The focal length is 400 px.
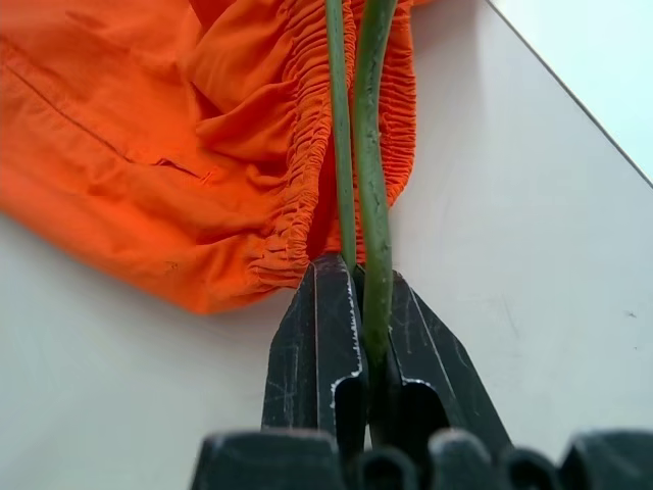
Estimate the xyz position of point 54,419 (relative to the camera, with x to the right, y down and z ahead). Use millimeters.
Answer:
(-98, 64, 145)

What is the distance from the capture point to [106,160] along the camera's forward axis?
0.17m

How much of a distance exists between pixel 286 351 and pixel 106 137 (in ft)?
0.51

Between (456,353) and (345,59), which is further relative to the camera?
(345,59)

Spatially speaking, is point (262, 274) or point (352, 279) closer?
point (352, 279)

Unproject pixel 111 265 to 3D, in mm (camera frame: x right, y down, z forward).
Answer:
(-77, 8, 147)

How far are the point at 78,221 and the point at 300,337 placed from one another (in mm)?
126

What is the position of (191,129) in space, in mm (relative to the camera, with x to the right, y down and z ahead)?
(-55, -49, 170)

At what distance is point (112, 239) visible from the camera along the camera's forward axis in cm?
14.5

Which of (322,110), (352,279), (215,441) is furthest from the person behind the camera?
(322,110)

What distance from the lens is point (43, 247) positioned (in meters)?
0.16

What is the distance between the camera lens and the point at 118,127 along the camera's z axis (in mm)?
176

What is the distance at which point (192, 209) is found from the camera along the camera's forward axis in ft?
0.47

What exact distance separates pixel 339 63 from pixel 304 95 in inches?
0.79

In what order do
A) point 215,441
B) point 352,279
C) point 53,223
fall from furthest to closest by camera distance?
point 53,223
point 352,279
point 215,441

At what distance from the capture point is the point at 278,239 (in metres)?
0.11

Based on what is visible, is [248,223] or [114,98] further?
[114,98]

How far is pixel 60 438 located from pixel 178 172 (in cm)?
10.6

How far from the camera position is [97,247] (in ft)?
0.48

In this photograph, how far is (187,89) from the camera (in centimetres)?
17.9

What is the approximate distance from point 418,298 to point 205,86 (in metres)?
0.13

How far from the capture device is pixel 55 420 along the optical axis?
0.477ft
